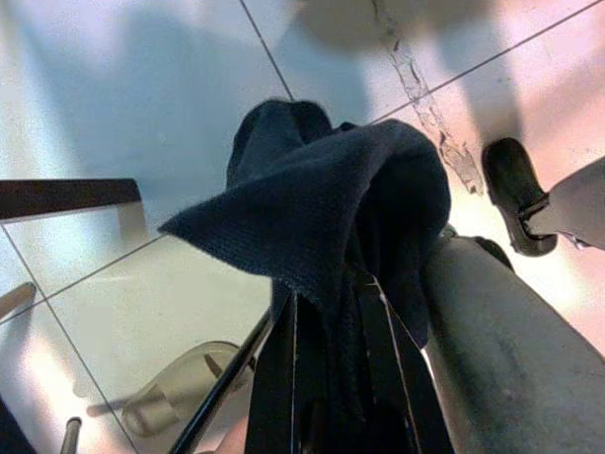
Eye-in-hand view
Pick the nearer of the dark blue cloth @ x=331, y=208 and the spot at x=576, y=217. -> The dark blue cloth @ x=331, y=208.
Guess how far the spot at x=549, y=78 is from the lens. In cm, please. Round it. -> Estimated at 61 cm.
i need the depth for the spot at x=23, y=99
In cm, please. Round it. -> It's about 70 cm away.
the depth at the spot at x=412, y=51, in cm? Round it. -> About 61 cm from the camera.
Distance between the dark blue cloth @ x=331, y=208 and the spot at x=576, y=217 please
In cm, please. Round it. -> Straight line: 44 cm.
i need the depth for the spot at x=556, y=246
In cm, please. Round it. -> Close to 63 cm.
